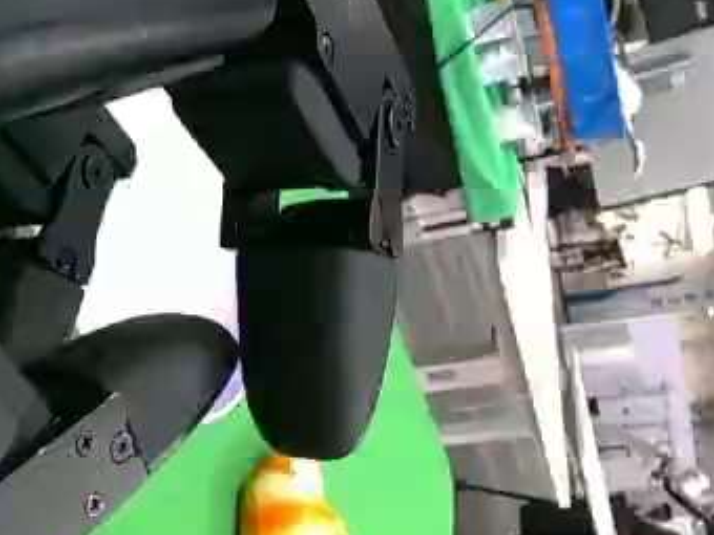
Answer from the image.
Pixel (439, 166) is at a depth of 1.122 m.
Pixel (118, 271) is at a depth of 0.340 m.
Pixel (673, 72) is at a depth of 1.644 m.
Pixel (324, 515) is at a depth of 0.423 m.
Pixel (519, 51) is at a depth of 1.148 m.
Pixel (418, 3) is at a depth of 1.057 m.
